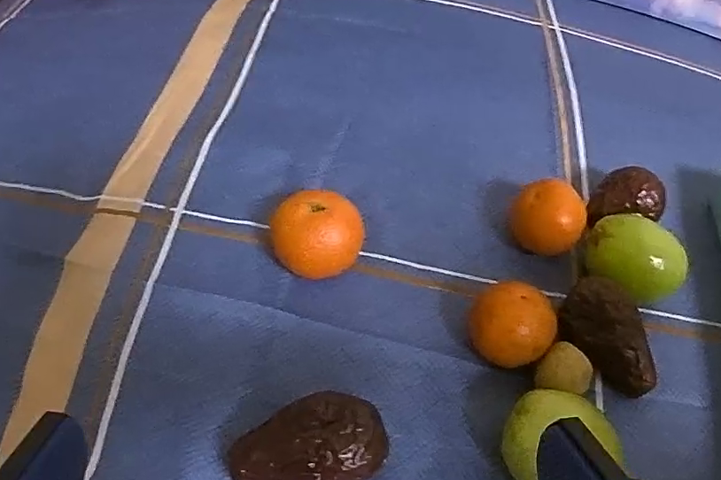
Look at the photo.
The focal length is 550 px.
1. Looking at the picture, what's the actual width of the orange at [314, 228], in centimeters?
About 3.8 cm.
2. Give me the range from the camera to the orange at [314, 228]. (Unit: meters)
About 0.214 m.
